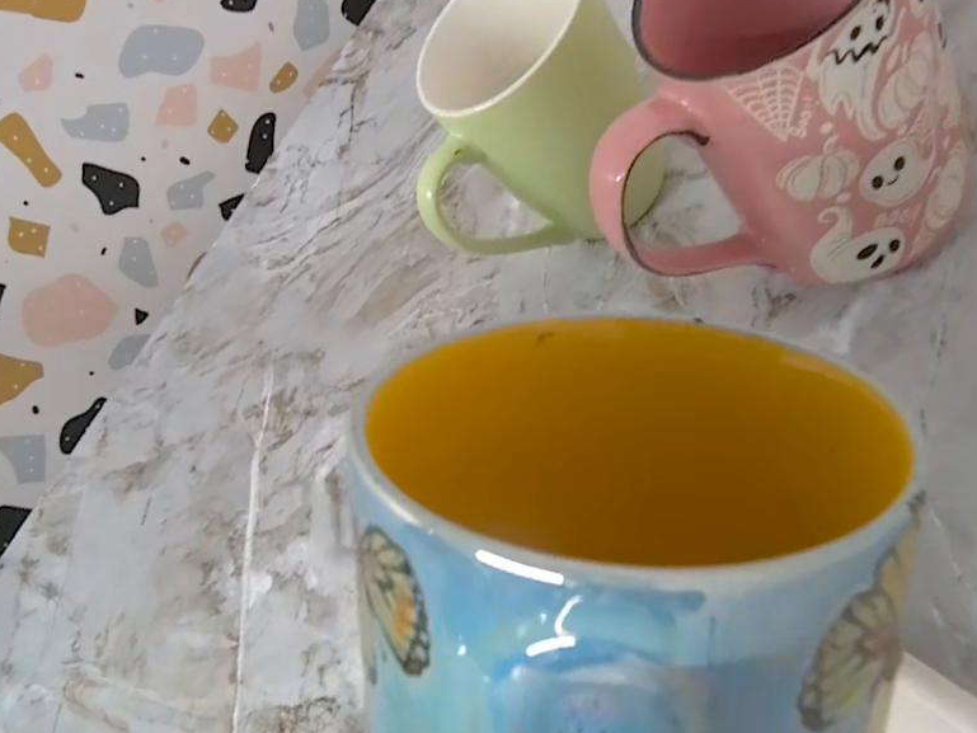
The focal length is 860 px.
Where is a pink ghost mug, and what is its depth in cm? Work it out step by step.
Position in the image: (822, 118)
Endpoints: (646, 61), (950, 61)
Span in the image = 950 - 646 = 304 px
Actual span ≈ 9.4 cm
Depth = focal length × actual span / span in the image = 860 × 9.4 / 304 = 26.6 cm
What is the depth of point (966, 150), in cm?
31.0
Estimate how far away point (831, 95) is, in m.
0.249
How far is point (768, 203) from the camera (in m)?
0.294
